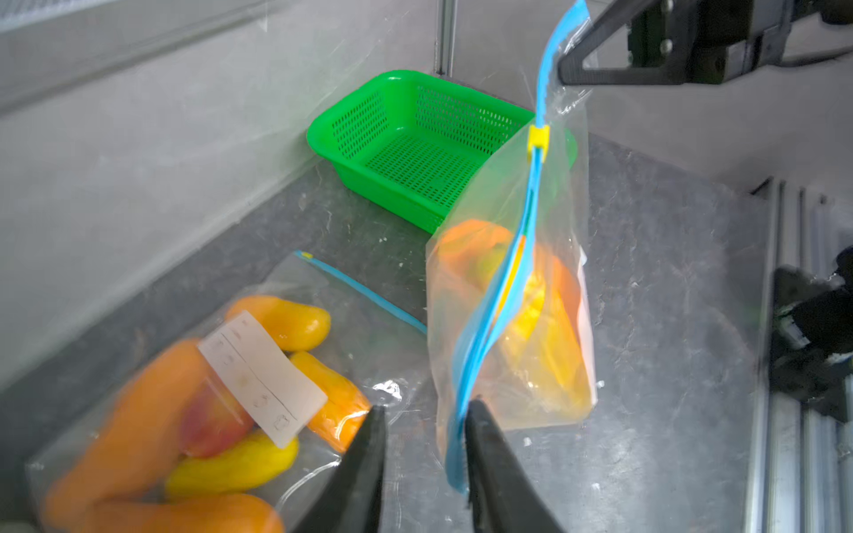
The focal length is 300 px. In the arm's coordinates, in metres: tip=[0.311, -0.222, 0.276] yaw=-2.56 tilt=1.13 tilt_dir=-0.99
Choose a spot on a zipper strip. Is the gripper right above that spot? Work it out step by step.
Zipper strip: pixel (468, 378)
Spot straight below the gripper: (428, 478)
Offset right in the image ≈ 0.013 m
Offset up in the image ≈ 0.007 m
Image right, in the arm's axes = (cos(yaw), sin(yaw)) = (cos(-2.56), sin(-2.56)) = (-0.836, -0.549)
Image up, in the arm's axes = (-sin(yaw), cos(yaw)) = (0.549, -0.836)
Move = offset right × image right + offset up × image up = 0.013 × (-0.836, -0.549) + 0.007 × (0.549, -0.836) = (-0.007, -0.013) m
New position = tip + move = (0.311, -0.222) + (-0.007, -0.013) = (0.304, -0.235) m
Distance to move = √((-0.007)² + (-0.013)²) = 0.015 m
Lined up (within 0.02 m)? 0.015 < 0.02, so yes
